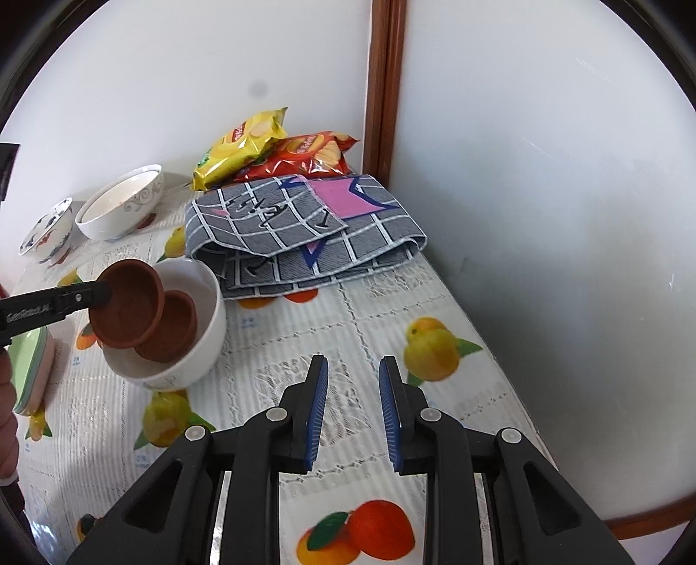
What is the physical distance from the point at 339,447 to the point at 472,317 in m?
0.341

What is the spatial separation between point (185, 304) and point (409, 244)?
0.225m

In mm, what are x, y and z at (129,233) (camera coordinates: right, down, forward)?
(-385, -108, 332)

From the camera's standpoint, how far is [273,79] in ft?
1.243

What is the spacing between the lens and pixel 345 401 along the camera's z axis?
20.1 centimetres

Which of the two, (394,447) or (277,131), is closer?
(394,447)

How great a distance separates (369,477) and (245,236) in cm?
25.7

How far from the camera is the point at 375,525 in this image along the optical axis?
0.452 feet

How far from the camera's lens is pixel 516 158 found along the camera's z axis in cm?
25.9

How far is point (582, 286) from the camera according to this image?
8.62 inches

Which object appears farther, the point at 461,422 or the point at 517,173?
the point at 517,173

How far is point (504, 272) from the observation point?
341mm

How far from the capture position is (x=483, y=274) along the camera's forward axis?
1.256ft

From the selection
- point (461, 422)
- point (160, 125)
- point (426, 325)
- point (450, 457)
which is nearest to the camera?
point (450, 457)

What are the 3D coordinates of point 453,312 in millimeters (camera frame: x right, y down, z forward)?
(103, 16, 263)

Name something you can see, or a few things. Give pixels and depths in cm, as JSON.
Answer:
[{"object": "red crisp bag", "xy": [305, 157], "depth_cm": 36.6}, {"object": "white bowl", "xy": [205, 343], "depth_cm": 16.5}, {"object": "folded grey checked cloth", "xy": [305, 235], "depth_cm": 28.2}, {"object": "yellow crisp bag", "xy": [239, 148], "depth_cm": 34.7}, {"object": "small brown clay bowl", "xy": [126, 304], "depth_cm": 16.4}, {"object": "brown wooden post", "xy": [385, 87], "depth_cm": 42.7}]

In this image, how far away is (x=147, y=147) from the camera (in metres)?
0.362

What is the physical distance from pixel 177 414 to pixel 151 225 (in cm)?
34.0
